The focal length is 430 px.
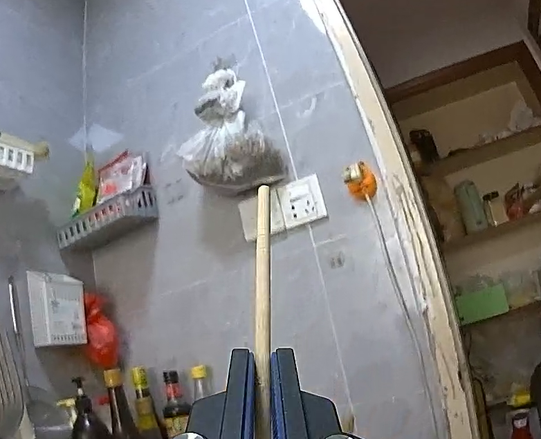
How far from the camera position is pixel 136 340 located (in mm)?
923

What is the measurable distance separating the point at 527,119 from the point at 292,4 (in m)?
1.479

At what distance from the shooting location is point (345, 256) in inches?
29.51

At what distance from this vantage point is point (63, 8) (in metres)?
1.215

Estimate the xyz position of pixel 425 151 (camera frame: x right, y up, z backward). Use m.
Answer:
(0.765, 0.345, -1.988)

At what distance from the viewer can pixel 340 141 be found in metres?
0.796

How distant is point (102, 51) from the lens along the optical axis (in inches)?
47.08

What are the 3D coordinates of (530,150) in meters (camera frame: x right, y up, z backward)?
(1.293, 0.364, -1.813)

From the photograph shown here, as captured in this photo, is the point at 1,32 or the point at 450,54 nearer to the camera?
the point at 1,32

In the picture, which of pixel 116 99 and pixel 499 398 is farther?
pixel 499 398

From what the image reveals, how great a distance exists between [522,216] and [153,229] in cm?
161.3

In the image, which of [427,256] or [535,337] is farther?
[535,337]

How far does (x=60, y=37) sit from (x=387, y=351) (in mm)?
1290

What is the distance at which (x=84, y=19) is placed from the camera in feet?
4.265

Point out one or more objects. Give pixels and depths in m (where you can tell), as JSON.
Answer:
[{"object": "wall socket", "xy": [305, 202], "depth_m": 0.796}, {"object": "chopstick", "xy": [261, 274]}]

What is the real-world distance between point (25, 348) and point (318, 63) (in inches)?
33.84

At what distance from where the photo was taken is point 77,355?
0.876 m

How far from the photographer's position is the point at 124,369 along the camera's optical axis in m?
0.925
